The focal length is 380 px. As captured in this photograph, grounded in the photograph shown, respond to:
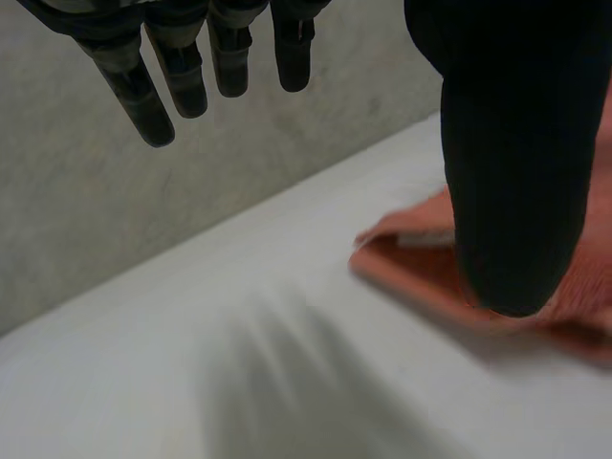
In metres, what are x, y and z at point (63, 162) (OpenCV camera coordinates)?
(-0.367, -0.107, 0.562)

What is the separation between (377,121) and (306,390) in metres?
0.598

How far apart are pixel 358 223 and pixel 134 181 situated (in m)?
0.376

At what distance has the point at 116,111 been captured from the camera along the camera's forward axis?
0.573m

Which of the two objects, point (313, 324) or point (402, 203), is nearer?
point (313, 324)

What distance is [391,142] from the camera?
0.726 meters

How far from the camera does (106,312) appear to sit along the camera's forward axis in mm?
505

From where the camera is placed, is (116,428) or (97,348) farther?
(97,348)

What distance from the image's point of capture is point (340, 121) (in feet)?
2.355

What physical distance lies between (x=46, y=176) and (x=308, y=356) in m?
0.503

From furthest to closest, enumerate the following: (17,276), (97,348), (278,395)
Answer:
(17,276) > (97,348) > (278,395)

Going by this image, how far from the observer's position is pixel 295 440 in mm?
242

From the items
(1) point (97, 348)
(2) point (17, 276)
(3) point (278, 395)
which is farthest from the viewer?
(2) point (17, 276)

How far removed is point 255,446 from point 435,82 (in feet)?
2.512

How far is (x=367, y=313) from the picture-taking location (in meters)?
0.323

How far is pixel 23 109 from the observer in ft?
1.738

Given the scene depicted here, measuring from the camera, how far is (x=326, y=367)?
286 millimetres

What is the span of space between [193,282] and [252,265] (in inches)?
3.33

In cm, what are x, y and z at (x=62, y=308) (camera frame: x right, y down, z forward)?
(-38.3, 11.9, 58.3)

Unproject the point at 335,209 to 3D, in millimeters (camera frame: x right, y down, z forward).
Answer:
(39, -32, 524)

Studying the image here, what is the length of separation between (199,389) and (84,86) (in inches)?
19.14

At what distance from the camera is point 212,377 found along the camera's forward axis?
0.318m
